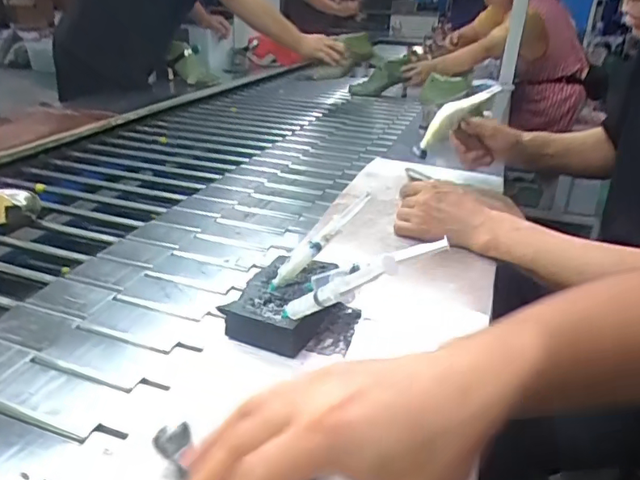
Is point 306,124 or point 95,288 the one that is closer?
point 95,288

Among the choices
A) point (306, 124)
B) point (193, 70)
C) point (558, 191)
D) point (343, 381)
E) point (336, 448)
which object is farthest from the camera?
point (558, 191)

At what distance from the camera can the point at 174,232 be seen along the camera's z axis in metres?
0.833

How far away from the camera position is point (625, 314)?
33.3cm

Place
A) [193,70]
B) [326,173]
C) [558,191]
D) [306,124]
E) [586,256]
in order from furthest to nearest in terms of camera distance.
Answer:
[558,191] → [193,70] → [306,124] → [326,173] → [586,256]

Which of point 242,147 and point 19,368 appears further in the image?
point 242,147

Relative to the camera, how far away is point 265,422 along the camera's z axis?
10.42 inches

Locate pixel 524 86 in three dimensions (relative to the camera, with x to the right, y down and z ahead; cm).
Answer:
(77.8, -58.7, 196.4)

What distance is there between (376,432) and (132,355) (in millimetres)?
400

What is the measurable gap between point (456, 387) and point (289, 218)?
2.189 ft

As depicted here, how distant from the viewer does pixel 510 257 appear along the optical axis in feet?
2.132

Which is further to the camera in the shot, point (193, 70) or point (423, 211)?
point (193, 70)

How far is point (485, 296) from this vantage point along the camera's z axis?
58.4 cm

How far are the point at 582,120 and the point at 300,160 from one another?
164.9 cm

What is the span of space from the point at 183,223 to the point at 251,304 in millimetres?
411

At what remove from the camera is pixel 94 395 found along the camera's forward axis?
50.4 cm

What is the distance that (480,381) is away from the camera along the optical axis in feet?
0.849

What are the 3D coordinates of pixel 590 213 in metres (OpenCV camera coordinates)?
(1.244, -0.121, 2.372)

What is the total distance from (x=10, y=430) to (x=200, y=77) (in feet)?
5.457

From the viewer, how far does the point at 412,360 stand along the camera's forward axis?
0.277 metres

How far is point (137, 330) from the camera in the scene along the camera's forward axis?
0.602 metres

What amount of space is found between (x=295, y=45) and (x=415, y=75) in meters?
0.447

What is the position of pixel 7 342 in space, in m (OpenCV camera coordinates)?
(-0.346, 0.113, 0.571)
